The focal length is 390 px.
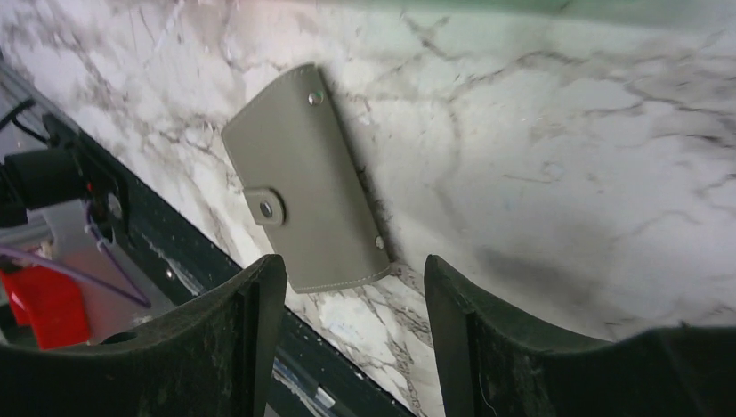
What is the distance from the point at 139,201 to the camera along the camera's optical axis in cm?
38.7

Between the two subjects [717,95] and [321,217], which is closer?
[717,95]

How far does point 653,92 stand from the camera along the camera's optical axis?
11.0 cm

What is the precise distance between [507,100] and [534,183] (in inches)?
1.22

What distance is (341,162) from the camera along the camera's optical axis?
0.597 ft

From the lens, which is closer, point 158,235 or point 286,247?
point 286,247

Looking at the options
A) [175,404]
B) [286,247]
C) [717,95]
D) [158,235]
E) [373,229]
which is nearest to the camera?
[175,404]

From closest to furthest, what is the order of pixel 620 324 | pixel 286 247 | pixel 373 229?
pixel 620 324, pixel 373 229, pixel 286 247

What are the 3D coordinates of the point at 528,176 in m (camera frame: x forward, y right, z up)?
(0.139, 0.058, 0.011)

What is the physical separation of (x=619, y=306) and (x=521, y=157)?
0.205ft

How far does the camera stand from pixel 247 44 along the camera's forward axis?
0.210 meters

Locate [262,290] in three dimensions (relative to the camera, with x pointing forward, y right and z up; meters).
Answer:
(0.112, -0.031, -0.024)

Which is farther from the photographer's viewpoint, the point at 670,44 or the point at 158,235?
the point at 158,235

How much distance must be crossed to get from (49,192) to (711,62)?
529mm

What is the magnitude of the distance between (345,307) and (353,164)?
0.298ft

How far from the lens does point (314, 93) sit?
0.577 feet

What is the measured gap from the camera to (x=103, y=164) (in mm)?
407

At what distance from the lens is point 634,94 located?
0.113 m

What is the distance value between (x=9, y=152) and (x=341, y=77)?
0.719m

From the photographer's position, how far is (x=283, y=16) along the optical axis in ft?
0.615

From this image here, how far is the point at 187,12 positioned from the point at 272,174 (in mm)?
123

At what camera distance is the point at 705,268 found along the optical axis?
115 mm

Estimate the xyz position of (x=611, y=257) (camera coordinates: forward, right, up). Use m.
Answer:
(0.130, 0.083, -0.017)
